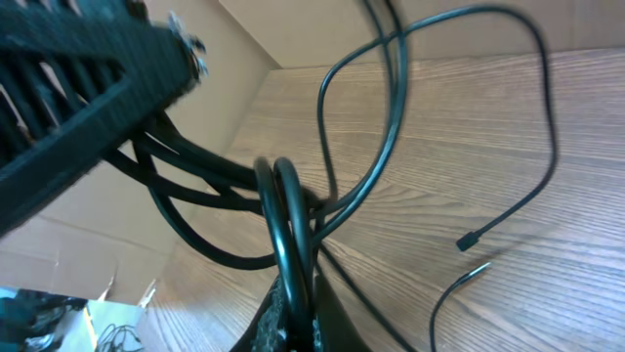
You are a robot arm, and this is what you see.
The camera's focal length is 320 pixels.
Prompt: Could you figure out which of point x=375, y=75 and point x=81, y=41 is farther away?
Response: That's point x=375, y=75.

Prompt: Could you figure out which of point x=261, y=232 and point x=54, y=63 is farther away?
Response: That's point x=261, y=232.

Prompt: Along the viewing direction, how far away is point x=63, y=276? Roughly is fine.
Response: Roughly 71 cm.

Prompt: Now find how far point x=81, y=41 is from point x=238, y=288. Roughly is fine.
Response: Roughly 64 cm.

